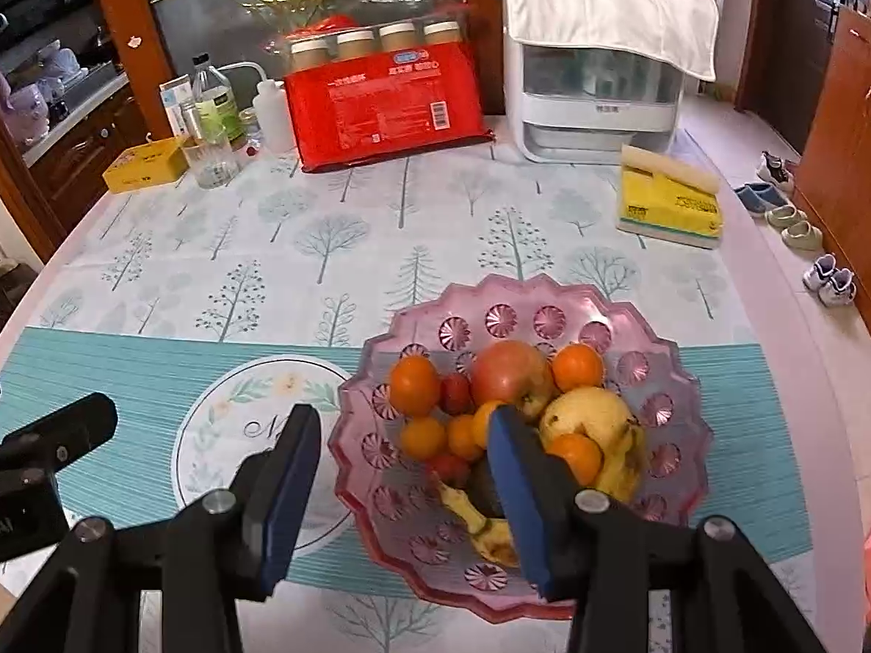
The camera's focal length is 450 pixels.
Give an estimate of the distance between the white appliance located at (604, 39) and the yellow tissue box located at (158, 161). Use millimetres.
I get 747 mm.
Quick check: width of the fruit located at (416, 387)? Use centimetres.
It's about 3.7 cm across.
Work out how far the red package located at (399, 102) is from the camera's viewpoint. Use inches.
Depth: 24.2 in.
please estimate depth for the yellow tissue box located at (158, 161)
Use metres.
Somewhere near 0.713 m.
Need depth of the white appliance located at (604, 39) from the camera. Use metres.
About 0.440 m from the camera.
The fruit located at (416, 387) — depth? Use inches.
The depth is 12.7 in.
